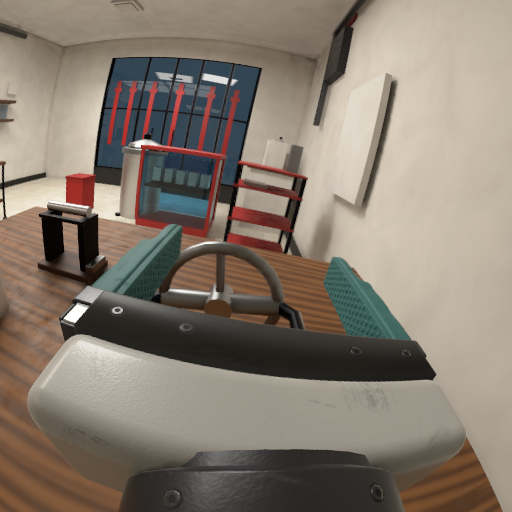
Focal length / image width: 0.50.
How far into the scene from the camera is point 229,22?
2.84m

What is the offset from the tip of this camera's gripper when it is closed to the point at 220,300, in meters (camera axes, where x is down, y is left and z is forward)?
(0.048, 0.038, 0.088)

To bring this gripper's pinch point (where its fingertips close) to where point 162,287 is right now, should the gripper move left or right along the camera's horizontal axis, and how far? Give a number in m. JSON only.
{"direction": "left", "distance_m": 0.107}

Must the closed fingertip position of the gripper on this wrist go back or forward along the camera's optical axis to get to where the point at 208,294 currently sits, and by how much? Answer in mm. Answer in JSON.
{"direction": "forward", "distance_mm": 102}

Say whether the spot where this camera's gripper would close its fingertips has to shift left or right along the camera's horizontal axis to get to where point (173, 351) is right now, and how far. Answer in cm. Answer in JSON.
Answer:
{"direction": "left", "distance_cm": 2.0}

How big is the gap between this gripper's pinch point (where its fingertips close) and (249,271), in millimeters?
479

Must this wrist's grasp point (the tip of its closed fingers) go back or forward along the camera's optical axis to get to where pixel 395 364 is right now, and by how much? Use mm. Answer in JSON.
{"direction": "back", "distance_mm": 119}

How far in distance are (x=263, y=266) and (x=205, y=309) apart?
8.0 cm

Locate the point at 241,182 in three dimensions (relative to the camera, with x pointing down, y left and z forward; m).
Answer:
(-0.597, 0.118, 2.034)

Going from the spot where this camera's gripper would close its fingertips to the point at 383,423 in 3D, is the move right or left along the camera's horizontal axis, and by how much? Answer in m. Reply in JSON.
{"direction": "right", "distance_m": 0.029}

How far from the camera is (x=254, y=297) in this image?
0.29m

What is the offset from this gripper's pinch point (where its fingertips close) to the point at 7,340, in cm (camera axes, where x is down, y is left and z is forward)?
(12.8, 37.8, 6.1)

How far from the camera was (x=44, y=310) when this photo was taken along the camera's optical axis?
0.34 meters

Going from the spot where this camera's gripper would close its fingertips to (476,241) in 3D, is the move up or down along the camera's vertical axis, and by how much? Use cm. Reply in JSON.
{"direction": "up", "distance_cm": 4.7}

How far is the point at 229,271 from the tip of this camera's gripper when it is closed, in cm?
45.9

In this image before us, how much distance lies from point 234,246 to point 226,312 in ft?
0.24

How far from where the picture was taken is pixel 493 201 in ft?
1.81

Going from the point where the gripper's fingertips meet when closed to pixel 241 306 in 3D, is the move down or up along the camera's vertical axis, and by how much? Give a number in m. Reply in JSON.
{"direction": "down", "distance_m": 0.057}

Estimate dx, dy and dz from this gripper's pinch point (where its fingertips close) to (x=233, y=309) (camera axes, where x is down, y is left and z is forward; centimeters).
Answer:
(6.0, 2.5, 10.0)

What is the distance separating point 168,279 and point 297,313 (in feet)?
0.48
